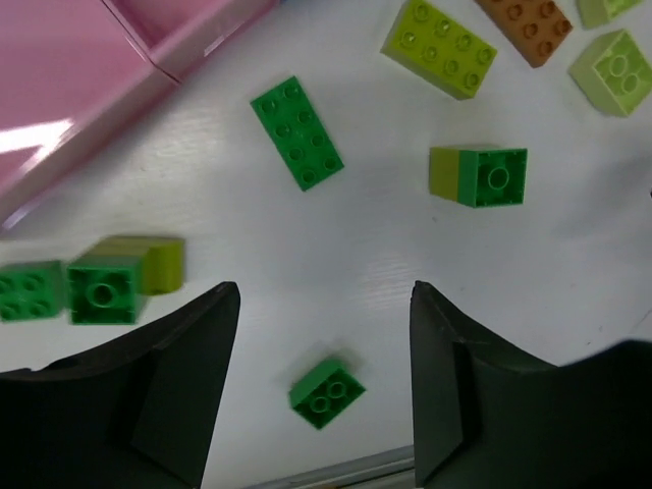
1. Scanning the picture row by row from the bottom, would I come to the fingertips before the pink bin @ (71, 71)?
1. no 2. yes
2.
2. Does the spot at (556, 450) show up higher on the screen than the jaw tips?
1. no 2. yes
1.
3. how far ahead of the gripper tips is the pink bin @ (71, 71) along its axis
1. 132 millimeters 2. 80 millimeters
1.
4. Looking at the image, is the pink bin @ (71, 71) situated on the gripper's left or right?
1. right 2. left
2.
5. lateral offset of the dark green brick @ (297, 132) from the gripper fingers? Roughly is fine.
12 millimeters to the left.
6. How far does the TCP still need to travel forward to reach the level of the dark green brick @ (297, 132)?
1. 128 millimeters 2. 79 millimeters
1.
